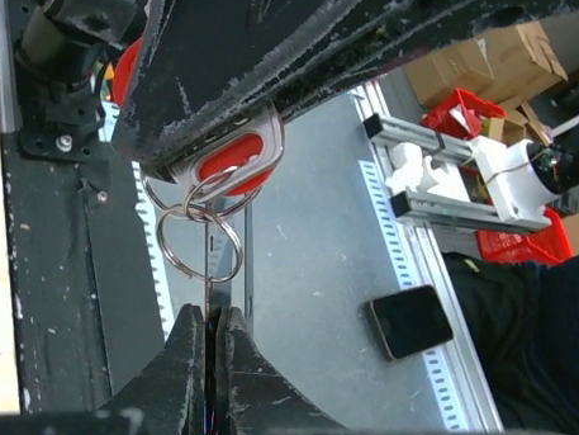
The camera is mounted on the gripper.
Q1. The spot at (82, 325) nearer to the lens than the spot at (564, 346)? (yes/no)
A1. yes

Q2. Find the distance between the spot at (471, 207) and the camera. (Unit: inches)
A2. 35.3

Q3. Tell me how far into the scene the spot at (444, 169) sits, measured from the camera. (Unit: inches)
A3. 36.6

Q4. What's the camera depth reading for the spot at (152, 406)? (Unit: inches)
A4. 3.0

Q5. distance camera the spot at (69, 71)
(Unit: inches)
A5. 17.3

Q6. Camera distance of the spot at (123, 38)? (Unit: inches)
A6. 15.5

Q7. Give an estimate of the distance between the spot at (69, 71) and the spot at (82, 325). (Unit: inches)
A7. 8.3

